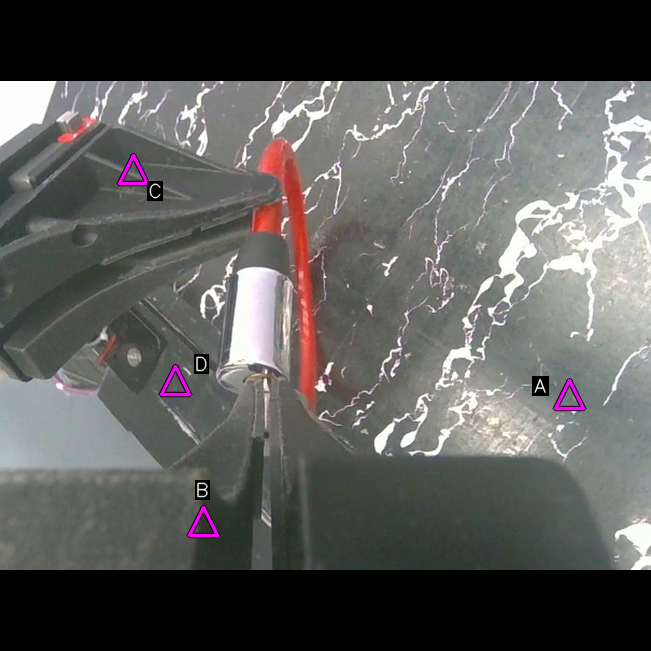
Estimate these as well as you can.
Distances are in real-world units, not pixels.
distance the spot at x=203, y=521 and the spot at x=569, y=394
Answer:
They're about 30.7 centimetres apart.
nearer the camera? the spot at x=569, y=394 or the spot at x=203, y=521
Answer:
The spot at x=203, y=521 is closer to the camera.
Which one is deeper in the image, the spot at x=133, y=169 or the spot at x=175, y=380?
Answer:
The spot at x=175, y=380 is further away.
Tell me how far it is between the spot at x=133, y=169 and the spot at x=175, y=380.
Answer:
It's about 29.1 centimetres.
